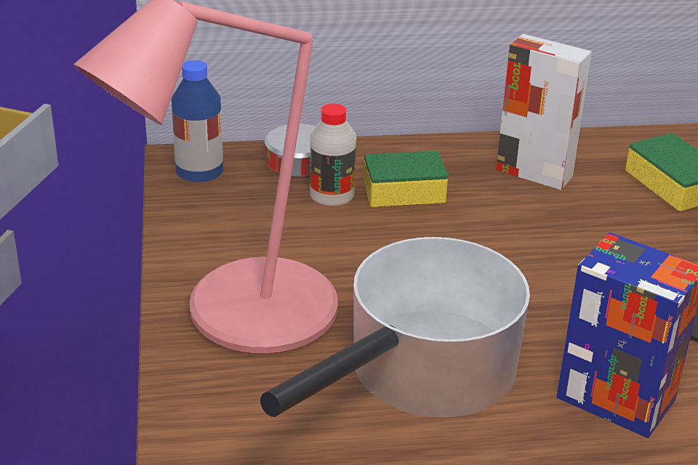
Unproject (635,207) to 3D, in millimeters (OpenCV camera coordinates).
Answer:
(350, -31, 1468)

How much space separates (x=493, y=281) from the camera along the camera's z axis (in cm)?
122.7

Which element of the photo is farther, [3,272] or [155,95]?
[3,272]

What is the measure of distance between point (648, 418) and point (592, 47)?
2.952 feet

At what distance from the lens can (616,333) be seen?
3.587 feet

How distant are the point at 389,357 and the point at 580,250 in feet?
1.188

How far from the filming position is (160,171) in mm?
1510

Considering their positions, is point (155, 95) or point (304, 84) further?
point (304, 84)

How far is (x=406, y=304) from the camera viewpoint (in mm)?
1268

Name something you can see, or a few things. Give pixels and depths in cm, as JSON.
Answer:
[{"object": "box", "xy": [628, 333], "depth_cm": 108.5}, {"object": "sponge", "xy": [405, 179], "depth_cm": 143.4}]

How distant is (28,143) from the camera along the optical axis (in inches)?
75.34

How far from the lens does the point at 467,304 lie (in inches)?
49.68

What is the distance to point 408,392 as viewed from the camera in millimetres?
1136

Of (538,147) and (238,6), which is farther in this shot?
(238,6)

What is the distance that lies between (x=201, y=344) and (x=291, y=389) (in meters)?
0.257

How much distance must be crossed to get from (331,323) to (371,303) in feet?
0.164

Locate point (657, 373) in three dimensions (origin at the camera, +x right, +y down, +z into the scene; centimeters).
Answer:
(27.9, 12.7, 108.6)

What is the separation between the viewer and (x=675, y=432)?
1.136m
